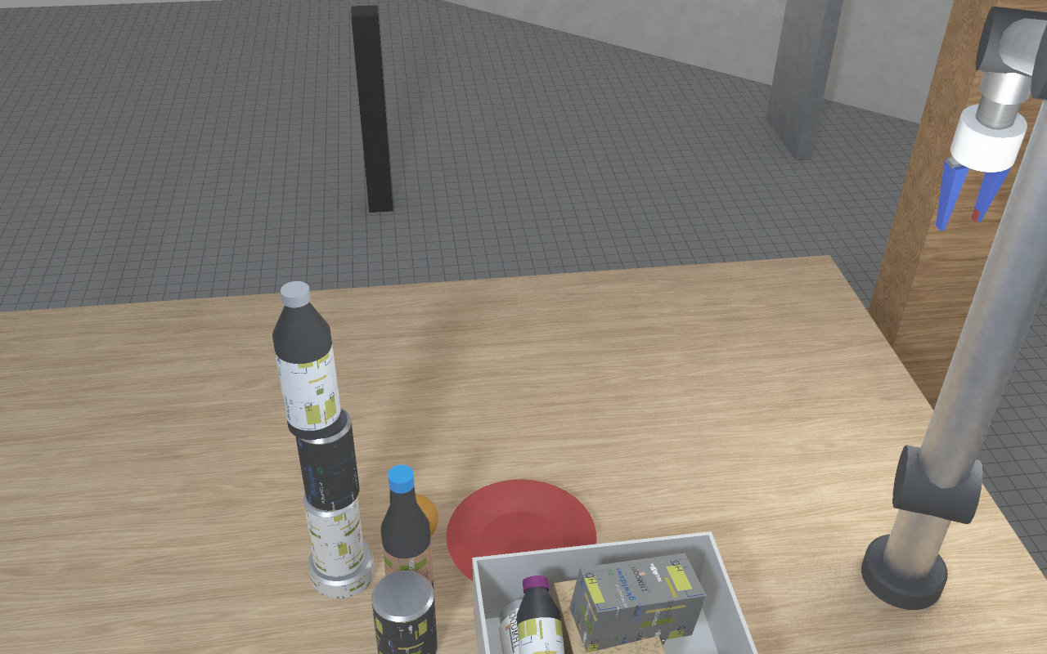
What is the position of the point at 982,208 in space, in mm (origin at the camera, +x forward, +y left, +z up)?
(1476, -659, 171)

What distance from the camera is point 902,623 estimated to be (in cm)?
132.3

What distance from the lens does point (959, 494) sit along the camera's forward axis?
1223 mm

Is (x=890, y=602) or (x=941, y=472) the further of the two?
(x=890, y=602)

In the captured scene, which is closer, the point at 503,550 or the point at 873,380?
the point at 503,550

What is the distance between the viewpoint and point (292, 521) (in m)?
1.443

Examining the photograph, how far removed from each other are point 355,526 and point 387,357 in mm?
485

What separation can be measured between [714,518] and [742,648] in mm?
293

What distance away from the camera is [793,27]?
3820 millimetres

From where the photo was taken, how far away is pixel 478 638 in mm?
1245

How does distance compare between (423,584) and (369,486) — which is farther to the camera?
(369,486)

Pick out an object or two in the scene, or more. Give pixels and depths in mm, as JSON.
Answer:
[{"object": "bottle", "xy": [306, 365], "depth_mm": 1109}, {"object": "box", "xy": [636, 601], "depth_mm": 1147}]

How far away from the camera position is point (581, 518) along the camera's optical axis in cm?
143.0

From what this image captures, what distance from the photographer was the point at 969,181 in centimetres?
193.4

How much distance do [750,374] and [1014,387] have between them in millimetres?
1543

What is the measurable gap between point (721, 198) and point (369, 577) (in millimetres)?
2620

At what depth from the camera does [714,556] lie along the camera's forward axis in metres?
1.262

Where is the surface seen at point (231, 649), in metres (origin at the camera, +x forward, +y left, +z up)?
(1.279, 0.364, -0.401)
